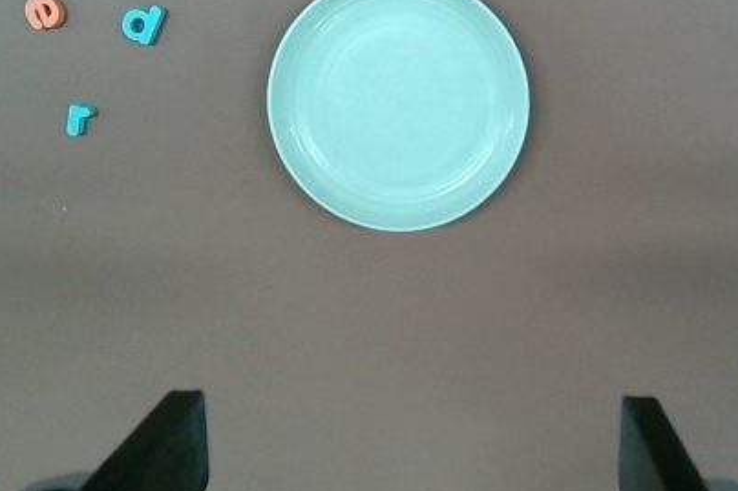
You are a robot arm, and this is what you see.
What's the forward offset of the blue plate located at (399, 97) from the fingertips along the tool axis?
About 404 mm.

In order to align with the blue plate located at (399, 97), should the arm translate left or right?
Left, I think.

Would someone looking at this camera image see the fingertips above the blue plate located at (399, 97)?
No.

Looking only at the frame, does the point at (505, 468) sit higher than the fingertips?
No.

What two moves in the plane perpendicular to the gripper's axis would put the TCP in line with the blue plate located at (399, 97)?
Move 39 mm left and 58 mm up.

